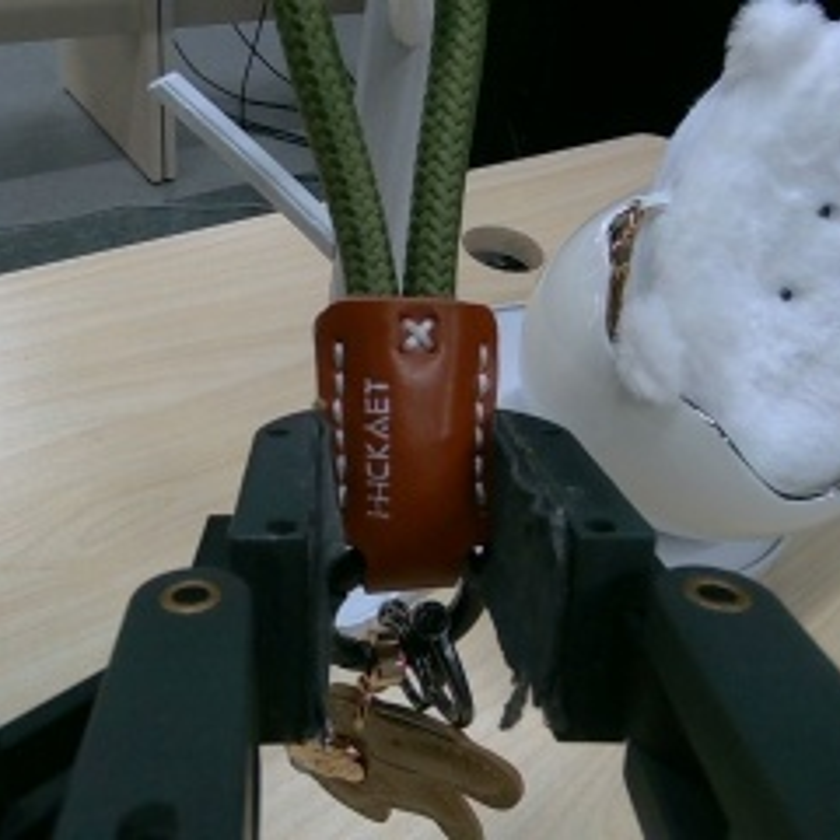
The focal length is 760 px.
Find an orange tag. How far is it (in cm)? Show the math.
Location: (404, 348)
Edge pixels: (406, 299), (406, 586)
Size in the image = 586 - 299 = 287 px
Actual size ≈ 3.4 cm
Distance from the camera = focal length · actual size / size in the image = 760 · 3.4 / 287 = 9.0 cm
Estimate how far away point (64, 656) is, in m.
0.236
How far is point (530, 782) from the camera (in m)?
0.225
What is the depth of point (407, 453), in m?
0.090
